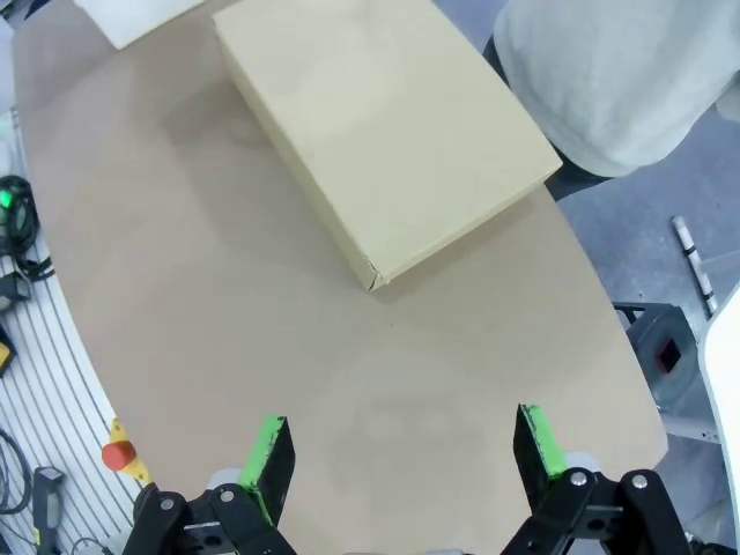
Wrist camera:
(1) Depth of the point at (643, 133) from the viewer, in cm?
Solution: 45.3 centimetres
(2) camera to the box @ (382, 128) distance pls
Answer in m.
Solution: 0.354 metres
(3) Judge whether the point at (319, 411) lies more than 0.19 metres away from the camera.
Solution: Yes
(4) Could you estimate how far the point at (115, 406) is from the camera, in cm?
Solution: 42.2 centimetres
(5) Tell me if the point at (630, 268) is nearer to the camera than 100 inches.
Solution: Yes
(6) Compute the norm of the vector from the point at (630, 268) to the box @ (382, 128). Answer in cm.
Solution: 147.8 centimetres
